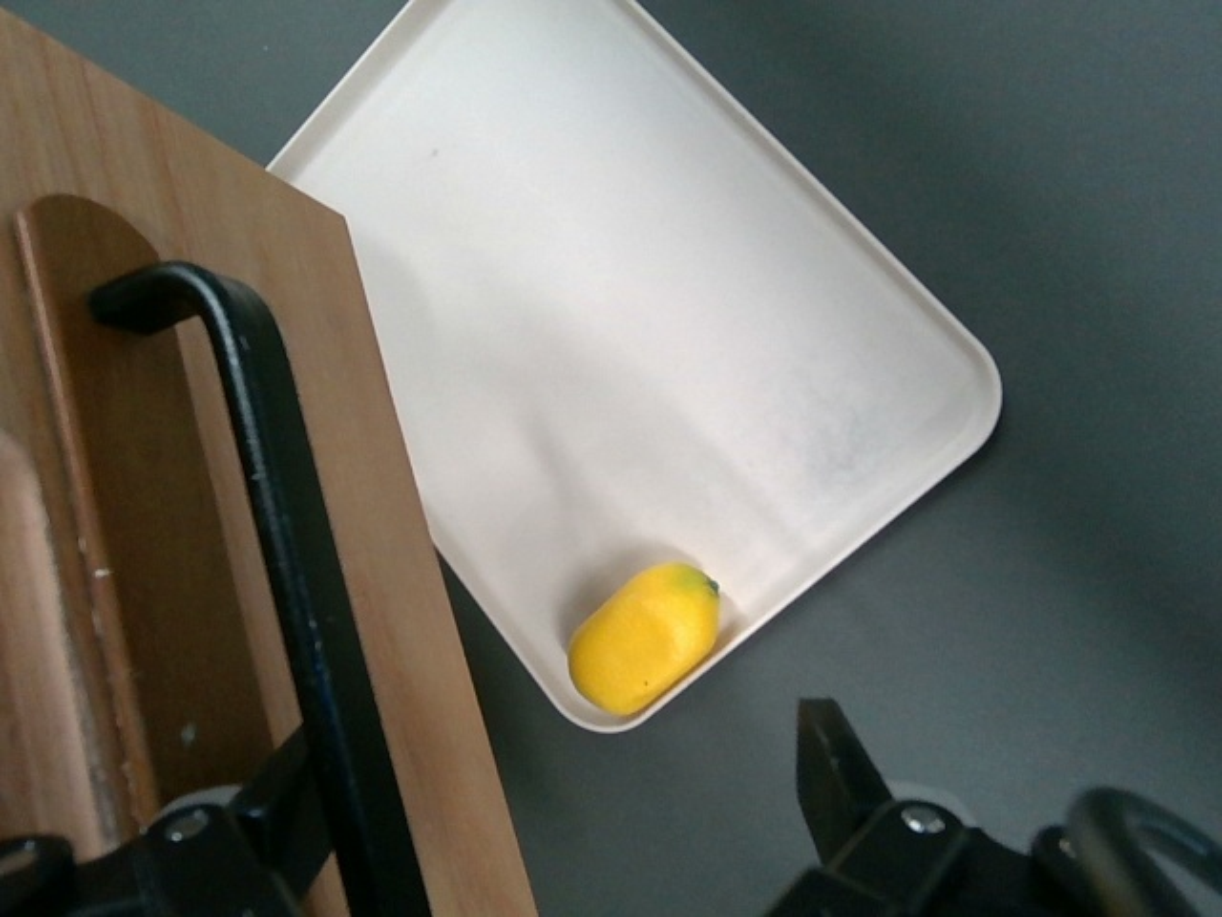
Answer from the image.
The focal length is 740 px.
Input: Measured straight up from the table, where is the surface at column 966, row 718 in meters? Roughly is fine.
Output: 0.00m
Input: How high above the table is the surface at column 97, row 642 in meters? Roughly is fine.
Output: 0.27m
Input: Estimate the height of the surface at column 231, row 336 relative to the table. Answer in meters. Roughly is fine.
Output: 0.27m
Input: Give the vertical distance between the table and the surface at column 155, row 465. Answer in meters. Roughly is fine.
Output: 0.26m
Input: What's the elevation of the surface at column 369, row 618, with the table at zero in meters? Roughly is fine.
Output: 0.21m
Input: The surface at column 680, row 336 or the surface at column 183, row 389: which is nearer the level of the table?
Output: The surface at column 680, row 336
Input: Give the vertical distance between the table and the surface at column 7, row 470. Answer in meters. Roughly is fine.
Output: 0.28m
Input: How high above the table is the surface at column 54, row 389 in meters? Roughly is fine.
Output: 0.27m
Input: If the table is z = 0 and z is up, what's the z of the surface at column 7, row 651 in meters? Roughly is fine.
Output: 0.28m
